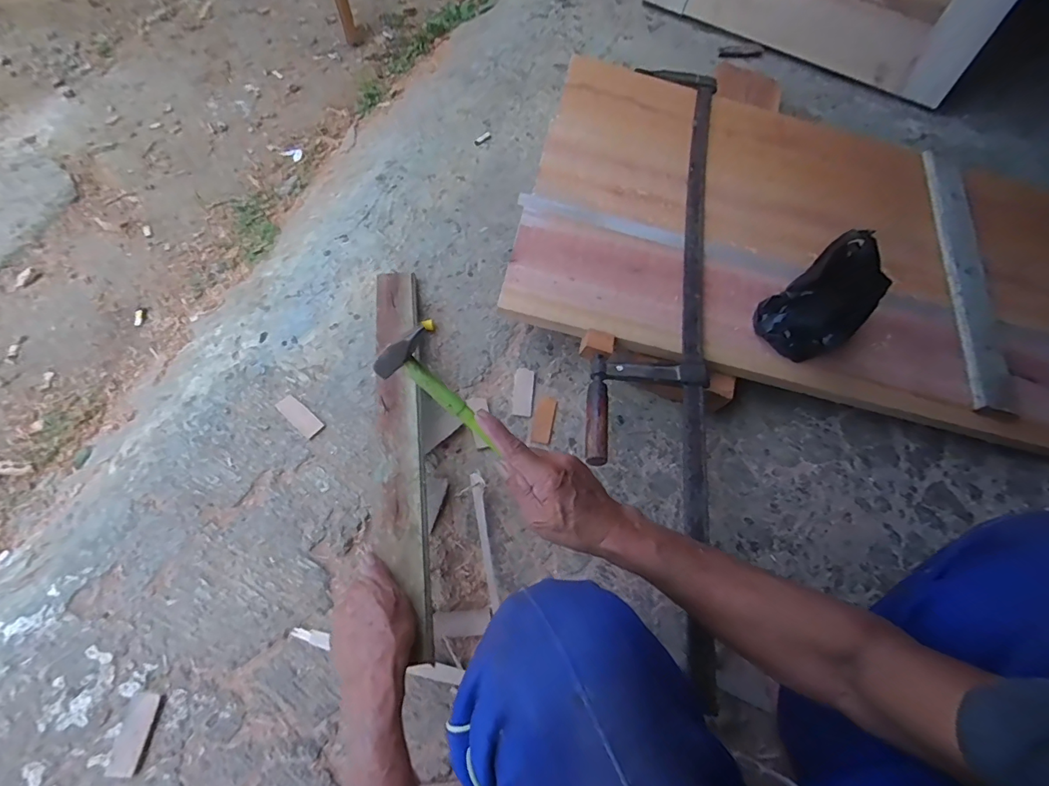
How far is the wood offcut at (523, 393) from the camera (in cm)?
72.9
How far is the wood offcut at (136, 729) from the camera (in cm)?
51.5
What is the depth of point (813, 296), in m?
0.59
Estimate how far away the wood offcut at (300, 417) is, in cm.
67.8
